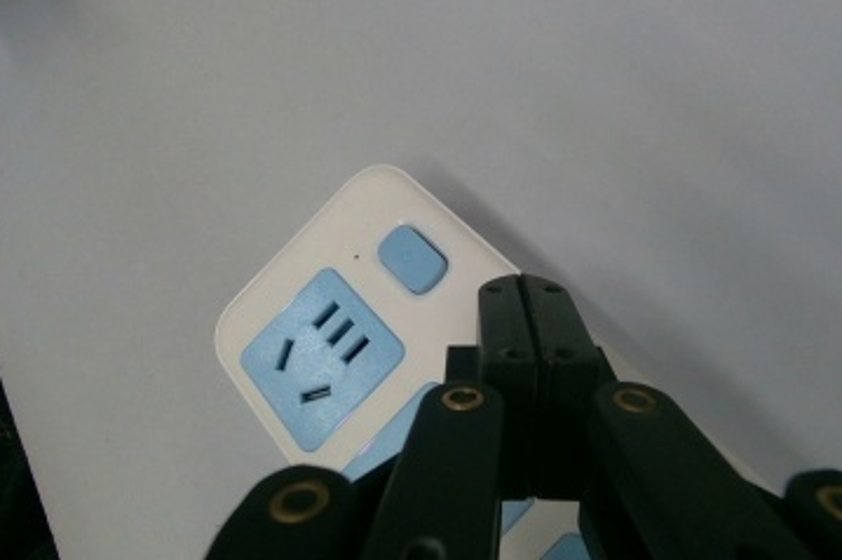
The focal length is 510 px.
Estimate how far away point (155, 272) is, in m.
0.187
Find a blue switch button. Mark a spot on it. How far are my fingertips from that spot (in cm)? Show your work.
Where the fingertips would meet: at (506, 308), depth ≈ 11.2 cm
Blue switch button: at (411, 258), depth ≈ 12.5 cm
Forward = object depth - fingertip depth = 12.5 - 11.2 = 1.3 cm
Right of the fingertips ≈ -2.2 cm
Down from the fingertips ≈ -1.1 cm
Straight-line distance = sqrt(forward^2 + right^2 + down^2) = sqrt(1.3^2 + (-2.2)^2 + (-1.1)^2) = 2.8 cm
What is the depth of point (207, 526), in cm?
15.2
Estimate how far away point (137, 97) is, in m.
0.219
